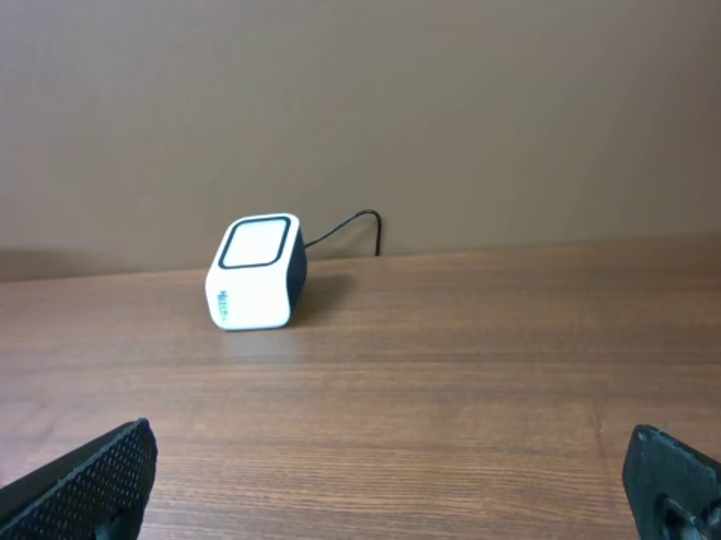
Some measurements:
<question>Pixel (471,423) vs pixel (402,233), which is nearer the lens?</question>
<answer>Going with pixel (471,423).</answer>
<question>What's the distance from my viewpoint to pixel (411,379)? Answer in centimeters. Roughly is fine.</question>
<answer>I'd say 40 cm.</answer>
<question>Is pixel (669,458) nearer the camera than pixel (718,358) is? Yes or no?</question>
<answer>Yes</answer>
